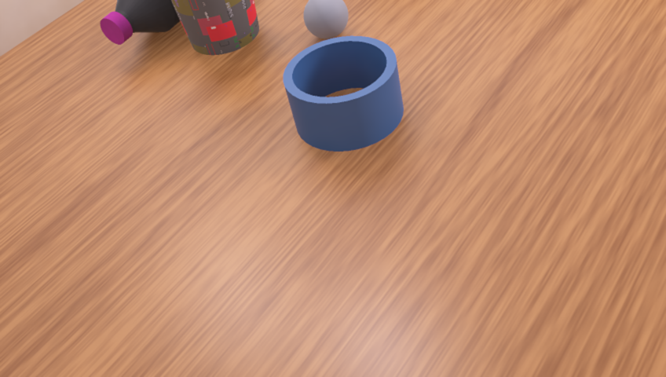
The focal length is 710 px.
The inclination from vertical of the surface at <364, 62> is 0 deg.
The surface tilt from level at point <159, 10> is 88 deg.
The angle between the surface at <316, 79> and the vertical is 0 deg.
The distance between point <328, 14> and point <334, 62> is 7.6 centimeters.
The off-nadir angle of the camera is 48 deg.
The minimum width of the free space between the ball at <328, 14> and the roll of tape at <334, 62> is 6.5 centimeters.
